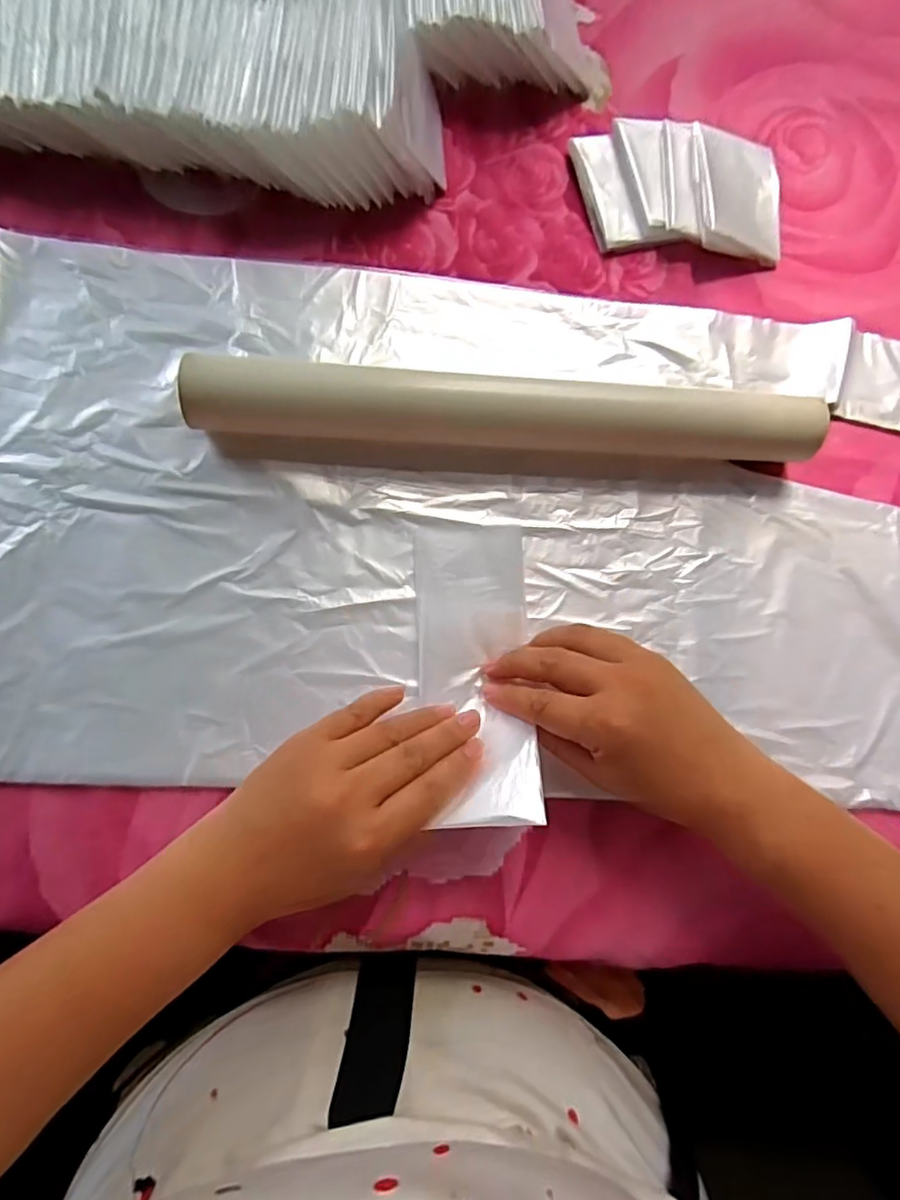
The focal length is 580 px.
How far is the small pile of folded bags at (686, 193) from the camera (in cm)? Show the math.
Edges: (574, 174), (780, 193)
True span ≈ 13.7 cm
Span in the image = √((780 - 574)² + (193 - 174)²) = 207 px
Distance = focal length · true span / span in the image = 580 · 13.7 / 207 = 38.4 cm
